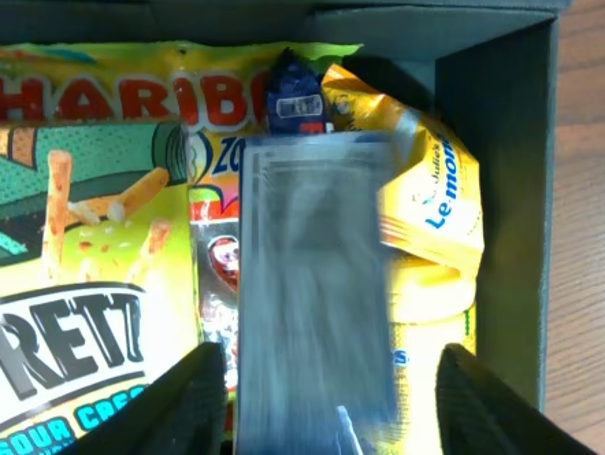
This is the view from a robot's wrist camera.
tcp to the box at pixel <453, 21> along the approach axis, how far ~80 millimetres
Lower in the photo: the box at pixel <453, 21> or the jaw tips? the jaw tips
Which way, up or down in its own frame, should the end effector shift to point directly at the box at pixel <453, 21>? up
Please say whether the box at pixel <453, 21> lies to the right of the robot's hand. yes
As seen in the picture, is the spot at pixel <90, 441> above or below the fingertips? below
